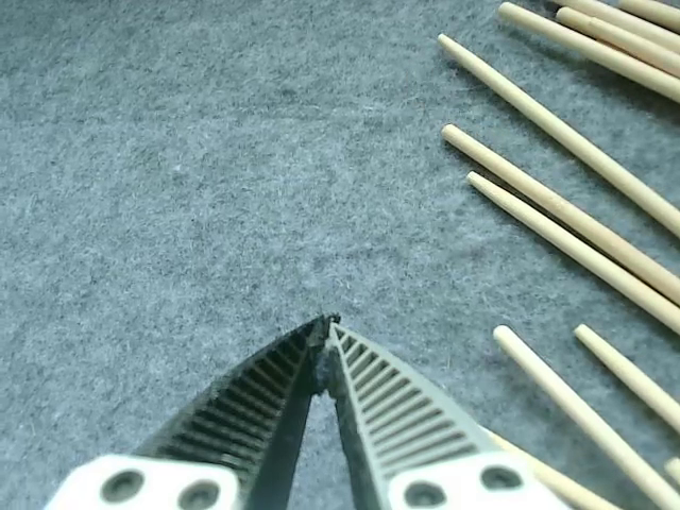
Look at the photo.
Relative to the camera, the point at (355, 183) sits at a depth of 0.18 metres.
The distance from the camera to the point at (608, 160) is 0.15 metres.
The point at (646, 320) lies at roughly 0.14 metres from the camera.
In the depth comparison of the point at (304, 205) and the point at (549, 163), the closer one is the point at (549, 163).
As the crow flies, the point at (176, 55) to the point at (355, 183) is 0.12 metres.
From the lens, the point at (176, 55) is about 0.24 metres away.
